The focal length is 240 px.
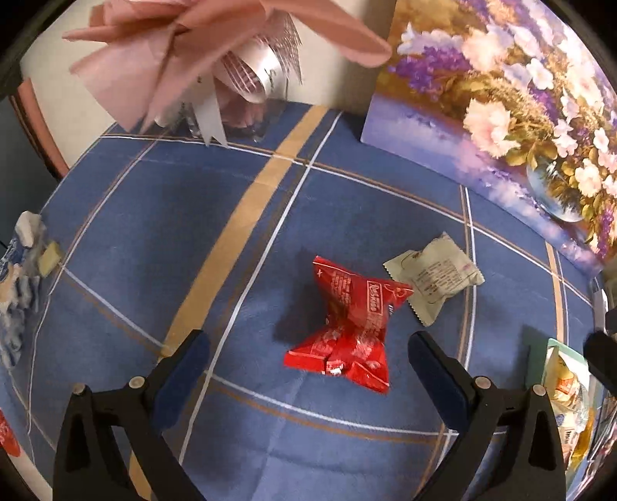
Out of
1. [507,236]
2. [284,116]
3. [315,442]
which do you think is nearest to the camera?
[315,442]

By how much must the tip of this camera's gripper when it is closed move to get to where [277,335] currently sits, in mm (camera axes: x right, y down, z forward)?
(-21, 17, 37)

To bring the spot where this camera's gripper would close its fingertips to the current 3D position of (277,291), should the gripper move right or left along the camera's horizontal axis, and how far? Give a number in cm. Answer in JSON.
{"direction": "left", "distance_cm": 2.2}

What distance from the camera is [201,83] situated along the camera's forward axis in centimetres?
15.5

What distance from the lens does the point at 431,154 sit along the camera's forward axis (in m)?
0.250

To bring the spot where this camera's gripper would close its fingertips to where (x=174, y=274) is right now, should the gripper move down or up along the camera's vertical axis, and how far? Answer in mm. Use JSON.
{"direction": "up", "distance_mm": 26}

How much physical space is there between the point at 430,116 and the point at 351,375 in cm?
28.5

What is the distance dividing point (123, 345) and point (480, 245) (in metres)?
0.377

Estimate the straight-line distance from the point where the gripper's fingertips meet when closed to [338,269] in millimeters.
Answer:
48

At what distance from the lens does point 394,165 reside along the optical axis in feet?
0.859

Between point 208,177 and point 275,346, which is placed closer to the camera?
point 275,346

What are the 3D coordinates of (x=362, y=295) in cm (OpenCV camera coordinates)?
(3.3, 1.9, 13.6)

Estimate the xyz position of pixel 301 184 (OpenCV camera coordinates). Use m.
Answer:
(-0.005, -0.082, 0.233)

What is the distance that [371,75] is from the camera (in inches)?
9.91

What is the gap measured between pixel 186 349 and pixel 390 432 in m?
0.156

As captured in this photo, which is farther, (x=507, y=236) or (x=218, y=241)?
(x=507, y=236)

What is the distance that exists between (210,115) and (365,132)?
18.8 centimetres

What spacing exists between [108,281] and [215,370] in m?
0.143

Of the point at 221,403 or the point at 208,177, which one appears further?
the point at 208,177

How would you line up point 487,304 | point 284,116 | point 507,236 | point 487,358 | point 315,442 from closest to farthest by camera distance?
point 315,442 < point 487,358 < point 487,304 < point 507,236 < point 284,116

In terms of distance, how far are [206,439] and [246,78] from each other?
27.9cm

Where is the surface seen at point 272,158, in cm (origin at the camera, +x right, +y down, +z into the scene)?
(-3.9, -12.1, 24.9)

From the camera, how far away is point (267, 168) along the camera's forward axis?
24.1 centimetres

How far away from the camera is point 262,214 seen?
0.214 metres

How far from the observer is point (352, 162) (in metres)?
0.256

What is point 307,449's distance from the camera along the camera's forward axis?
5.15 inches

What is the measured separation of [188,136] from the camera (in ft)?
0.880
